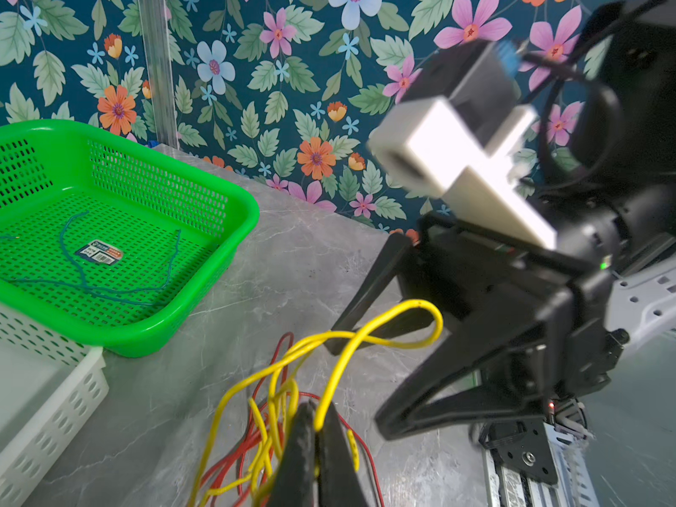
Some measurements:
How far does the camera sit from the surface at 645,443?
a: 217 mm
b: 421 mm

b

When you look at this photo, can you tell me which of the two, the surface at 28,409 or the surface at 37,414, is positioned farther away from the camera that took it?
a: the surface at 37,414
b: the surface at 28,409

b

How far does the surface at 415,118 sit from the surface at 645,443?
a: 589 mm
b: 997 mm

a

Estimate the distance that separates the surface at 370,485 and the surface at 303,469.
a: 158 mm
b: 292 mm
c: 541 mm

b

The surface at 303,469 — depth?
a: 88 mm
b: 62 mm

b

